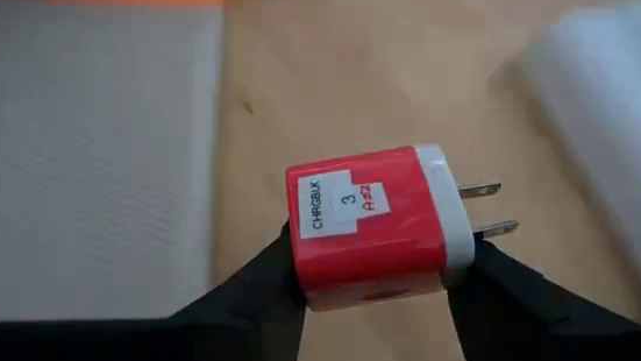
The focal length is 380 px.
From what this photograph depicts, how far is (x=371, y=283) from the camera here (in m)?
0.08

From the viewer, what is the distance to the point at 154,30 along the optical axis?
0.18m

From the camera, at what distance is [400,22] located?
20.3 centimetres

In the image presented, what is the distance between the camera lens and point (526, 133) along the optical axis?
0.632ft

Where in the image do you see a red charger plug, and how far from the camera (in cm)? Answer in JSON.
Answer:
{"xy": [370, 231], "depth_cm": 8.0}

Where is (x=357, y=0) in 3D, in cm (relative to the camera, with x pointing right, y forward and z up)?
(2.0, 20.3, 9.8)

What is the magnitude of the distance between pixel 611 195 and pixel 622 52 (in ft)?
0.23

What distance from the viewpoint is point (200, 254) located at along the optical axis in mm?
153

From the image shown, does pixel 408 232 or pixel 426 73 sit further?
pixel 426 73

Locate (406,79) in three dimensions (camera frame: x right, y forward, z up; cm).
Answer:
(4.5, 19.3, 5.2)

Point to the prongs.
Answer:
(498,228)

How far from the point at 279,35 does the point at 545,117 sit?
0.15 m

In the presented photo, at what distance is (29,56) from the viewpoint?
0.17m

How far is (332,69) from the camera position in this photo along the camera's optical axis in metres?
0.19

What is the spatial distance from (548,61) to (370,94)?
9.6 cm

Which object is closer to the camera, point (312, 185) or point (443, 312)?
point (312, 185)

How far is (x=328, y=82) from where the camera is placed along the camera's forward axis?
0.610ft

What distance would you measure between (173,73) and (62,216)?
0.245 ft
